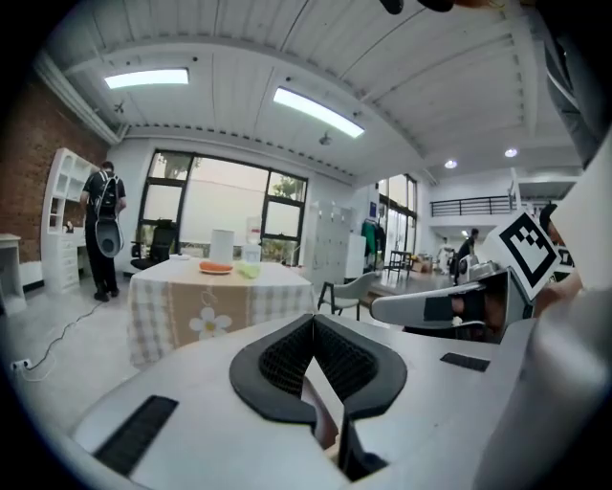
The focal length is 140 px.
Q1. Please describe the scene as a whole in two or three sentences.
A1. The scene is a spacious room with a white ceiling, strip lights, large dark-framed windows and a brick wall on the left. A table with a checked and floral cloth stands near the centre, while a person carrying something on the back stands by white shelving at the left. The gripper occupies the foreground, and a black-and-white square marker is visible on the right.

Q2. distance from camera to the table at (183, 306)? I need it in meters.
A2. 0.42 m

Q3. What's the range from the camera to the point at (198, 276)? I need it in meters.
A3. 0.54 m

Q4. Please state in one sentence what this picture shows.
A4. The picture is a wide-angle view past a gripper's dark jaws into a bright indoor room, with a cloth-covered table ahead and several people in the background.

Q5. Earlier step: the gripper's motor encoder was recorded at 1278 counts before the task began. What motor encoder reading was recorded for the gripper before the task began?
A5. 1278 counts

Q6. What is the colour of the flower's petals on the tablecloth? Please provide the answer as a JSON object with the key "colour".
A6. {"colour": "white"}

